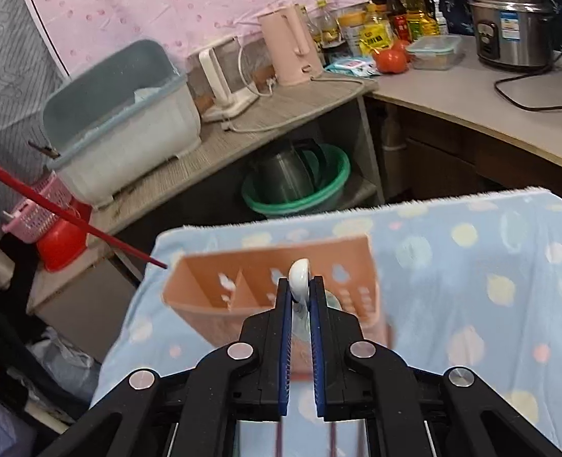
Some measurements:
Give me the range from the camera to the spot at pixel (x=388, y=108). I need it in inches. 33.7 inches.
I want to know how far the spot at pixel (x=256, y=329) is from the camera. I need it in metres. 0.089 metres.
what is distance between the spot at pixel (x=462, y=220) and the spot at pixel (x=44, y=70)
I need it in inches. 42.4 inches.
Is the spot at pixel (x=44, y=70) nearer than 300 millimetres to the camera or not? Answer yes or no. No.
